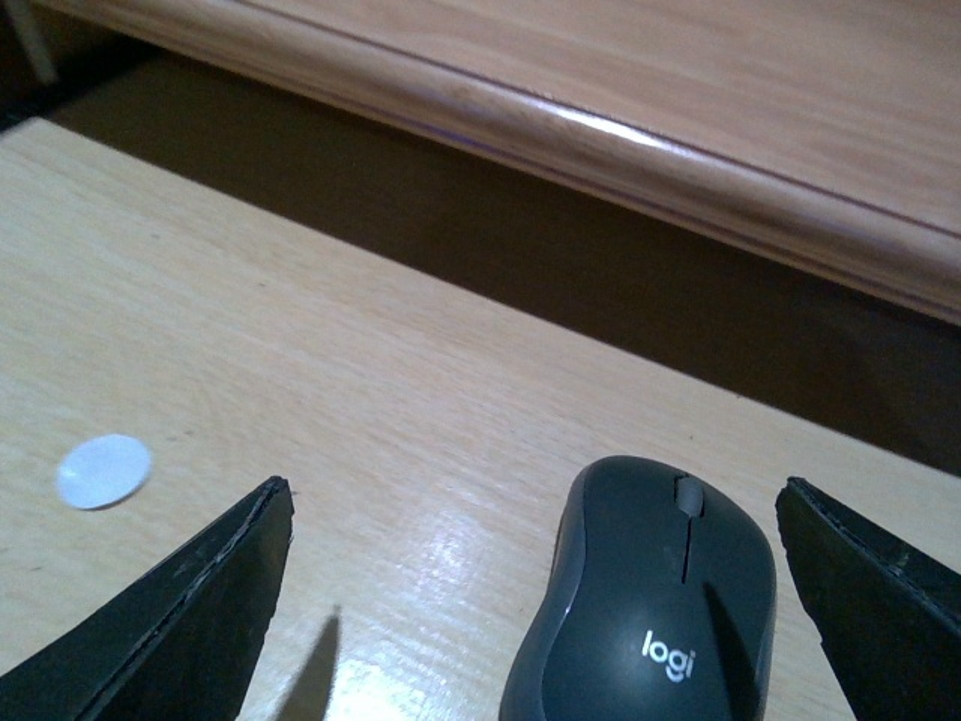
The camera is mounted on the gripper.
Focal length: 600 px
Query: For alignment with the mouse at (646, 603), how should the TCP move across and up or down in its own frame?
[A] left 3 cm and up 4 cm
[B] right 3 cm and down 4 cm
[C] right 3 cm and up 4 cm
[D] left 3 cm and down 4 cm
Result: B
Query: Distance from the jaw tips to the white disc at (104, 470) along the approach axis?
[A] 6 cm
[B] 3 cm
[C] 1 cm
[D] 2 cm
Result: A
Query: distance left right from fingers to the white disc at (104, 470)?
[A] right 12 cm
[B] left 12 cm
Result: B
Query: How much distance separates the camera from the mouse at (646, 603)?
[A] 13 cm
[B] 6 cm
[C] 3 cm
Result: A
